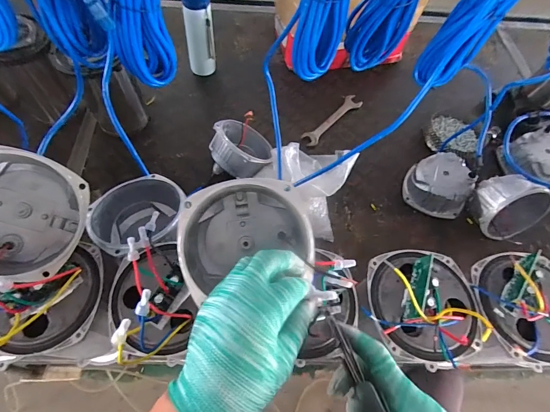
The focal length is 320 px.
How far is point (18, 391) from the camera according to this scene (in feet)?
3.474

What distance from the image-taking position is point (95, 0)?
343 mm

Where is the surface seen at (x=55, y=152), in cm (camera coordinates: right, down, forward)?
(-49.8, -12.0, 70.1)

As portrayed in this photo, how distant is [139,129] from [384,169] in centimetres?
60.0

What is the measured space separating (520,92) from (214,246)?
3.207 ft

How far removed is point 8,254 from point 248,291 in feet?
0.969

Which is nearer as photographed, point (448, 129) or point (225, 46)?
point (448, 129)

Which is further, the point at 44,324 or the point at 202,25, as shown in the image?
the point at 202,25

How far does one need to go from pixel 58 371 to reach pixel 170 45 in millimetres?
729

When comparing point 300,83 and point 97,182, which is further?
point 300,83

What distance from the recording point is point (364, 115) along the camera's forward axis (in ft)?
2.913

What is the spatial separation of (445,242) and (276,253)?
56.0 cm

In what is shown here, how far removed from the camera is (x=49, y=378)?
67.4 cm

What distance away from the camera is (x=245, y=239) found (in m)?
0.373

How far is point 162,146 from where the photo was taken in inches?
30.75

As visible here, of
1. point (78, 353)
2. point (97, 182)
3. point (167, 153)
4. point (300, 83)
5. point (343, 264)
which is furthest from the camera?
point (300, 83)

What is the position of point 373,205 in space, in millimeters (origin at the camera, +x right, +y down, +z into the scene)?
(222, -1, 738)

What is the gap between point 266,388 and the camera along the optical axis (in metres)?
0.246

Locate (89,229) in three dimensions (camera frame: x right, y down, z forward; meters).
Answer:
(-0.246, 0.031, 0.414)

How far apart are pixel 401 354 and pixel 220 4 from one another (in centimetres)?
106.3

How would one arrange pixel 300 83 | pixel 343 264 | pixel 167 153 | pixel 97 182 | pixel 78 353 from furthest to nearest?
pixel 300 83, pixel 167 153, pixel 97 182, pixel 78 353, pixel 343 264

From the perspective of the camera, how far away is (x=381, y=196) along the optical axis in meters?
0.751

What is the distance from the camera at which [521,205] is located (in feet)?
2.336
